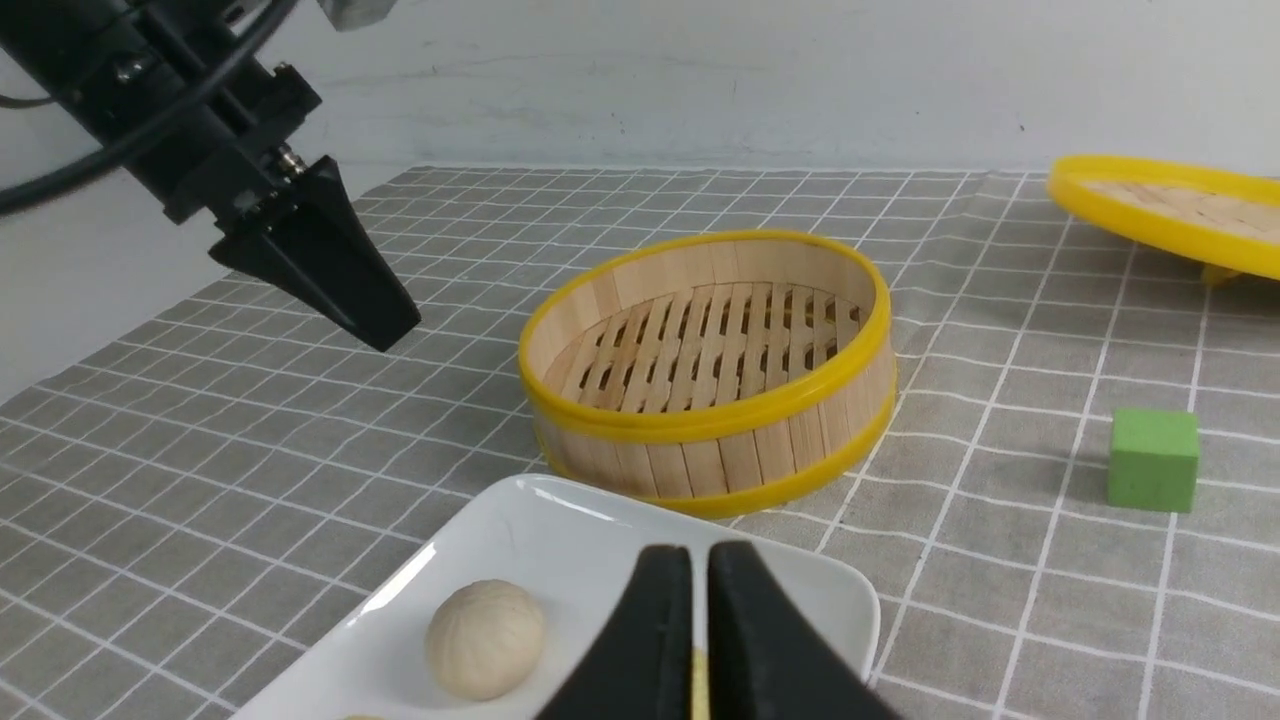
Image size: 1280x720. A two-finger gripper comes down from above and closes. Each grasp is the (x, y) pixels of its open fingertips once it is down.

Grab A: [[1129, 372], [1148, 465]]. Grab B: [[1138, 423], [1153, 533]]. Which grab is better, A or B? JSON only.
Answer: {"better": "B", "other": "finger_hits_object"}

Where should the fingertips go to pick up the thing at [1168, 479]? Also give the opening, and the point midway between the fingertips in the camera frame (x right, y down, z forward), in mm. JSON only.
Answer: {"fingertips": [[1082, 468], [1219, 479]], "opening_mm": 57, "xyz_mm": [232, 46, 433]}

